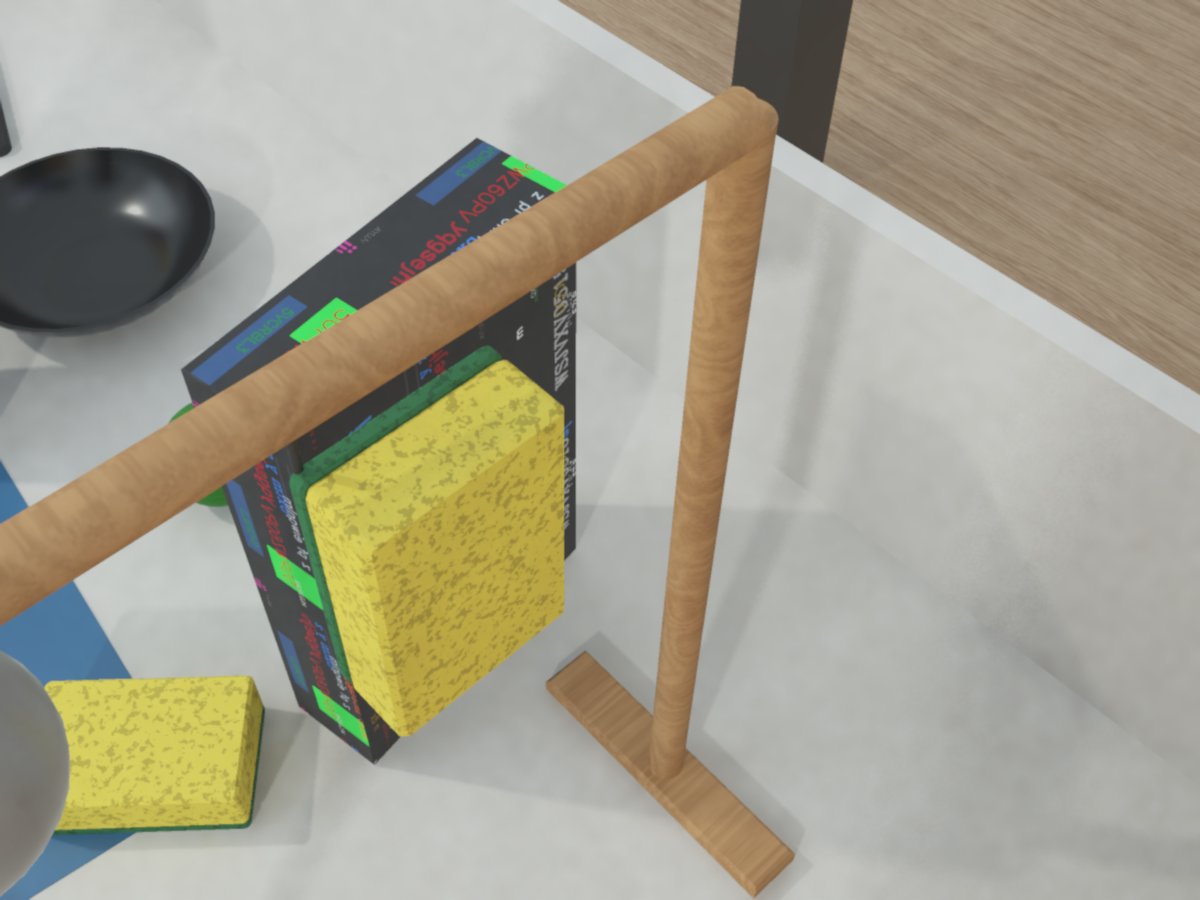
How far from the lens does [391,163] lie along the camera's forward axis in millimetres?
1005

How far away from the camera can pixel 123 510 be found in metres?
0.290

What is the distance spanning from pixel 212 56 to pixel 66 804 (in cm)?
66.3

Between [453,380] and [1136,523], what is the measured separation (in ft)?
1.384

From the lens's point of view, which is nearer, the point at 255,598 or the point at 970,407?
the point at 970,407

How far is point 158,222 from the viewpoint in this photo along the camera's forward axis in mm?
972

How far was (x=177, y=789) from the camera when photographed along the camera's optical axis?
67.9cm

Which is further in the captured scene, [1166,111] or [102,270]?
[1166,111]

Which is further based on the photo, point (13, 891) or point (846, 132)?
point (846, 132)

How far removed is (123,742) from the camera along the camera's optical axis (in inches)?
27.33

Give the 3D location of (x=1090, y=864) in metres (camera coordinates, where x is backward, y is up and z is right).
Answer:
(-0.701, -0.215, 0.255)

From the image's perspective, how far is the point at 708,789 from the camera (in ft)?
2.332

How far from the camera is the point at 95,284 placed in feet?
3.087

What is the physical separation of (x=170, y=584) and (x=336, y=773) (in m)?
0.163

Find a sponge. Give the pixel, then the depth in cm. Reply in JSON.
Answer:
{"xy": [439, 536], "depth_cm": 34.3}

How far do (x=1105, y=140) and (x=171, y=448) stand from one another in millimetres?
2021

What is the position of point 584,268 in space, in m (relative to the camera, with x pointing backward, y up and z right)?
(-0.889, 0.119, -0.010)

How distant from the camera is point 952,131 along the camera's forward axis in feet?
6.786
